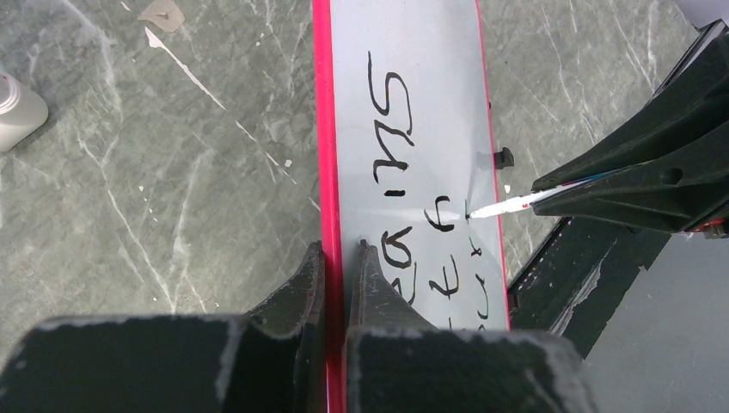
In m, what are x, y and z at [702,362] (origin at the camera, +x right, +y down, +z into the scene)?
(0.431, 0.195, 0.467)

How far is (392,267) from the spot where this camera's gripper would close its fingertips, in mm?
28

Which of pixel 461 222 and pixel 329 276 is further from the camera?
pixel 461 222

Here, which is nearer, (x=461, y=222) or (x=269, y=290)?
(x=461, y=222)

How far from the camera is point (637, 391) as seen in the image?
0.434 meters

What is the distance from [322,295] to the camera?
0.299 ft

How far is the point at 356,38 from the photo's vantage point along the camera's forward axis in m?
0.162

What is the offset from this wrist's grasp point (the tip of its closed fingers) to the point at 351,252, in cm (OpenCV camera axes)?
(0.2, -0.2, -1.5)

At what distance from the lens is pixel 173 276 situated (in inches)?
12.40

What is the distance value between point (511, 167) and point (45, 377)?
1.458 feet

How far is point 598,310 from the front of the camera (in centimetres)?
43.1

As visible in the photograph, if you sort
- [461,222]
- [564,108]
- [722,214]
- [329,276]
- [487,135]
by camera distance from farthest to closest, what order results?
[564,108] > [487,135] > [461,222] > [722,214] > [329,276]

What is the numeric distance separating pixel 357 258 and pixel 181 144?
0.273m

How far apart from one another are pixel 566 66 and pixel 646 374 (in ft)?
1.276

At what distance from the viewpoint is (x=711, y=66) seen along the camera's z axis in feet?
0.541

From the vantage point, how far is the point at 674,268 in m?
0.473

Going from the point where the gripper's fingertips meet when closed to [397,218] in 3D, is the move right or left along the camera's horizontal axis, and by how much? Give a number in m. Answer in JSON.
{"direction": "right", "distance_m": 0.022}

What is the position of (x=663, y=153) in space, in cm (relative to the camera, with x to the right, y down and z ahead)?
(16.5, -3.1, 20.2)

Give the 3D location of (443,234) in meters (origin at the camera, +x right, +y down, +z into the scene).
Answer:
(0.050, 0.016, 0.231)

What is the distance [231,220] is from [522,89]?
14.25 inches

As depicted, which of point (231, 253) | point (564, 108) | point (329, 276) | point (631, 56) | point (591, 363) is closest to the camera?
point (329, 276)

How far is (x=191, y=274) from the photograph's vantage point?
31.9 centimetres

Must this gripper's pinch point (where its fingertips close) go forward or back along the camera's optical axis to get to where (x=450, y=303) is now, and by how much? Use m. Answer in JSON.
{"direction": "forward", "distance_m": 0.081}

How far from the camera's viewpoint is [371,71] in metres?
0.170

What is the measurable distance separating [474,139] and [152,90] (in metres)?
0.289

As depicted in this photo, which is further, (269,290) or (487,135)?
(487,135)

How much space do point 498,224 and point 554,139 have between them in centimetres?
16.2
